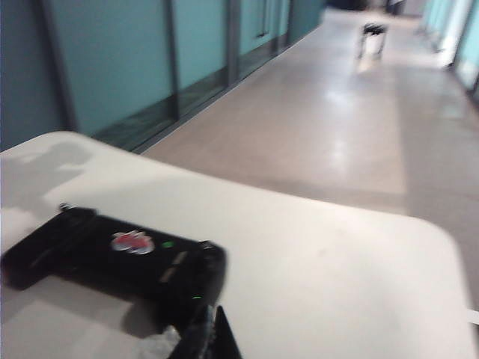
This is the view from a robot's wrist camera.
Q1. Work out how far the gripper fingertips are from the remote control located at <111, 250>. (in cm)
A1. The fingertips are 30.3 centimeters from the remote control located at <111, 250>.

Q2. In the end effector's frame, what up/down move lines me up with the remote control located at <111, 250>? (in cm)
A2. In gripper coordinates, the vertical correction needed to align with the remote control located at <111, 250> is 17.5 centimeters down.

